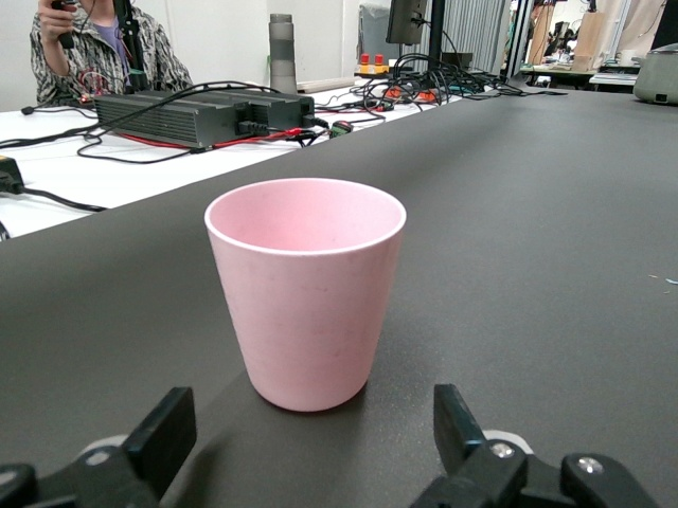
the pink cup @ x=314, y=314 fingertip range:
5 centimetres
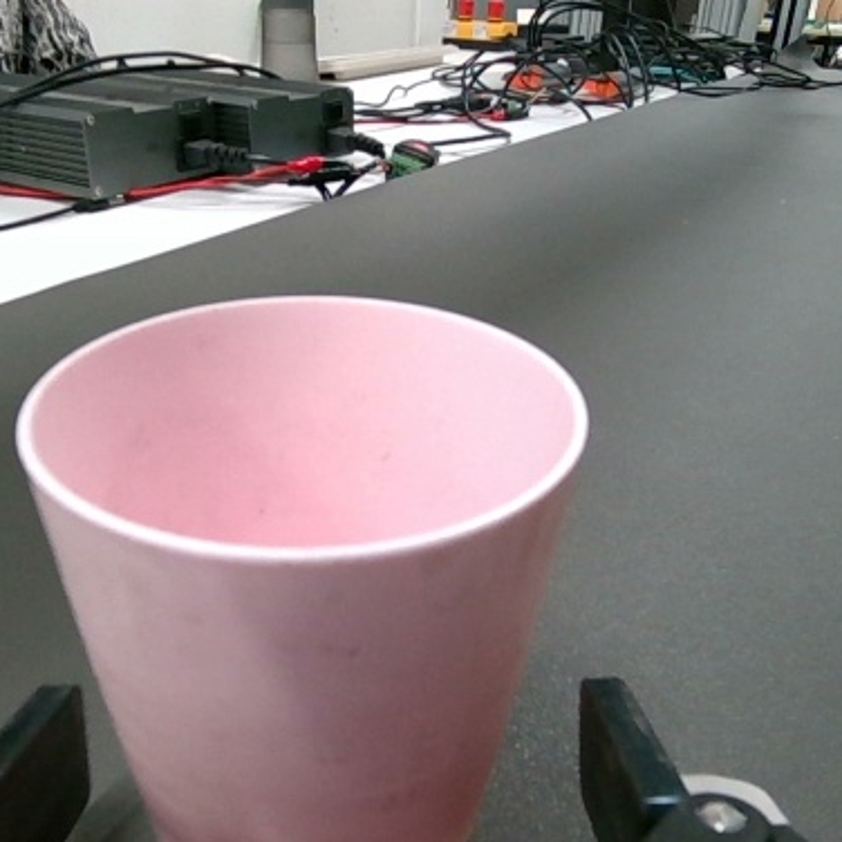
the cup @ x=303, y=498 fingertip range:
5 centimetres
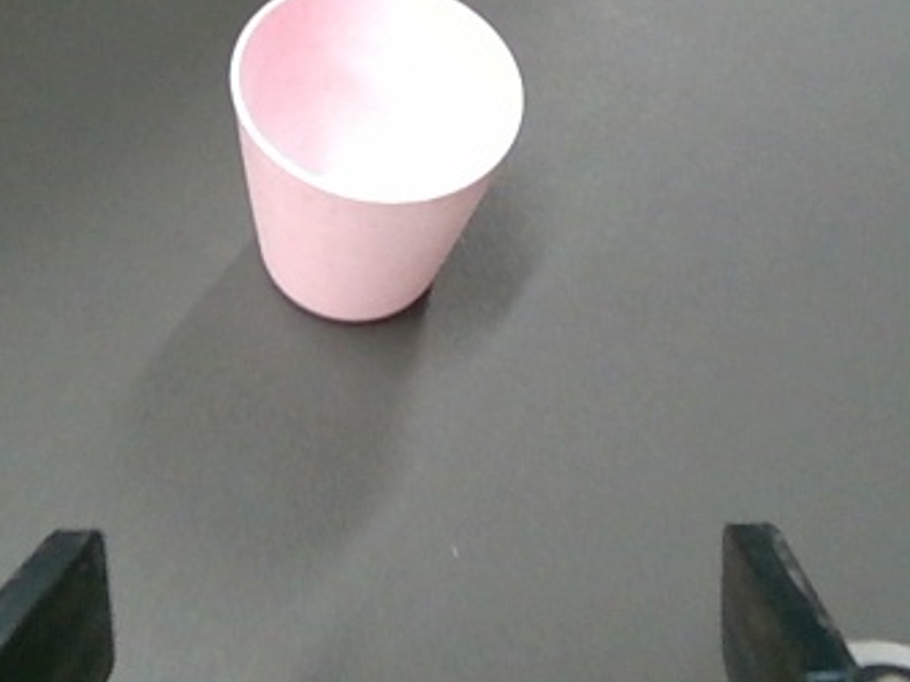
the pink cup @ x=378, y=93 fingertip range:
18 centimetres
